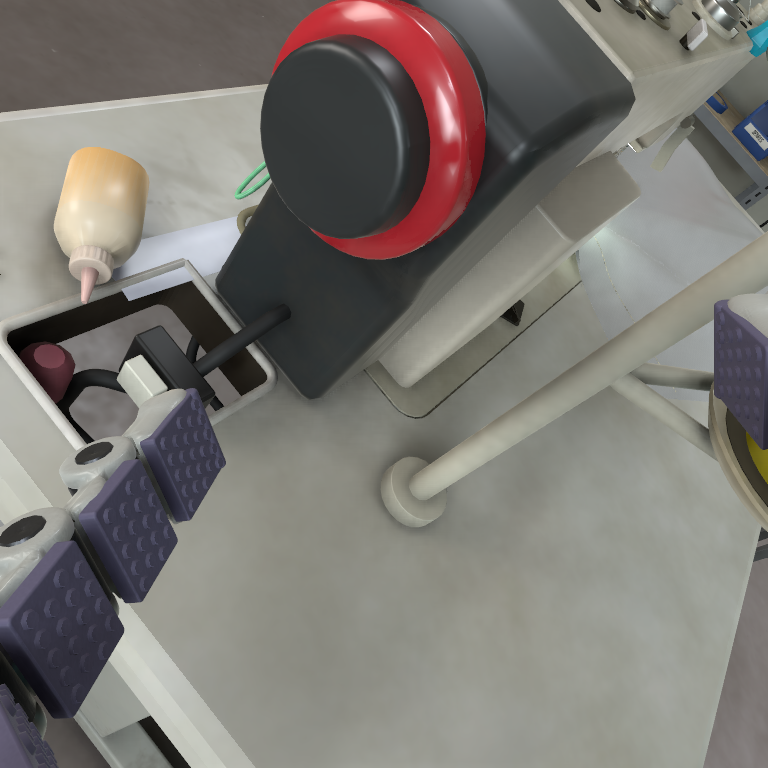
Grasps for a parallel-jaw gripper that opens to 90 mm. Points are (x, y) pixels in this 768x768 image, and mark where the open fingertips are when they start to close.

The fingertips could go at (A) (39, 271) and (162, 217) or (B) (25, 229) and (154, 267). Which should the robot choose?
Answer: A

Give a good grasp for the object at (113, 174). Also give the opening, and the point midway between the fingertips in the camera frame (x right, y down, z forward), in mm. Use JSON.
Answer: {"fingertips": [[7, 233], [175, 229]], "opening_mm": 88, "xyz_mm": [-153, -82, 344]}

